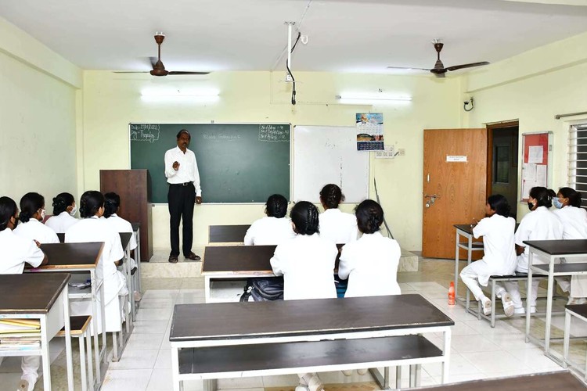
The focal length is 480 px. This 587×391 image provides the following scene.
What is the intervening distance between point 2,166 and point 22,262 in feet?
7.45

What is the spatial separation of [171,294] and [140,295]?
1.83 ft

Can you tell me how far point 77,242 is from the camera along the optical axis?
326 centimetres

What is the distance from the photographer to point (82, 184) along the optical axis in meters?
6.71

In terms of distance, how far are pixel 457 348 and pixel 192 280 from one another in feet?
11.1

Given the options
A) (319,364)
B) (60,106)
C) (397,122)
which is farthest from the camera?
(397,122)

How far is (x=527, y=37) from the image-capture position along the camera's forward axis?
5020mm

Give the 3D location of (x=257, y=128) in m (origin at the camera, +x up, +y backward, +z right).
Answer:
(0.97, -6.89, -0.53)

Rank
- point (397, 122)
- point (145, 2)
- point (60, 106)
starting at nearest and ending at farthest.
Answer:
point (145, 2)
point (60, 106)
point (397, 122)

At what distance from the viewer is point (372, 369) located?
329 centimetres

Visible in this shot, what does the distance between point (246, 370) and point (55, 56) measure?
16.6ft

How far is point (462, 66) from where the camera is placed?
192 inches

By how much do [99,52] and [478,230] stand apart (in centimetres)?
462

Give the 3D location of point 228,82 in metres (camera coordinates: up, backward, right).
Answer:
(1.62, -6.83, -0.94)

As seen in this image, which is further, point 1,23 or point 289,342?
point 1,23

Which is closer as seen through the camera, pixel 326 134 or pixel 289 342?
pixel 289 342

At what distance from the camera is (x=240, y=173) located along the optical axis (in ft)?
22.6

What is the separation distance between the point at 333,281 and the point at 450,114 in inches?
208

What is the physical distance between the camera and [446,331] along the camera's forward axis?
216 cm

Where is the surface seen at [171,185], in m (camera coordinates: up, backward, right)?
(0.13, -6.09, -1.56)

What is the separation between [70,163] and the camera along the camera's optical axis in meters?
6.37

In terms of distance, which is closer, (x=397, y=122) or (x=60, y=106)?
(x=60, y=106)

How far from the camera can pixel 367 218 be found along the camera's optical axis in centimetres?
280
